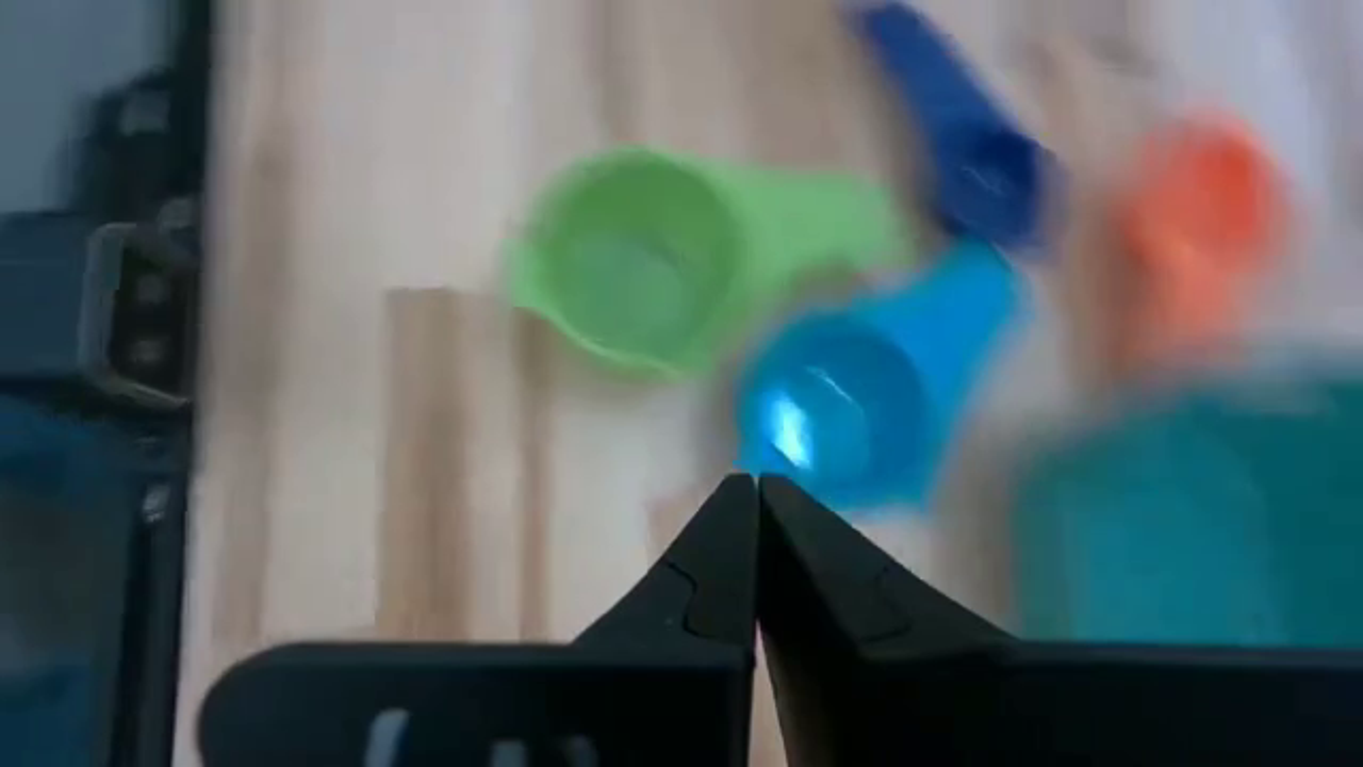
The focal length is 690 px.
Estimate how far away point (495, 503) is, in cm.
23.0
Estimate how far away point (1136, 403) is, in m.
0.29
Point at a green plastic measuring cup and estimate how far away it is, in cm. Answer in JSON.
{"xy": [669, 241], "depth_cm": 25.0}
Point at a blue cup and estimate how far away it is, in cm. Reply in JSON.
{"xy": [859, 382], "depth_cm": 24.5}
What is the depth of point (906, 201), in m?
0.29
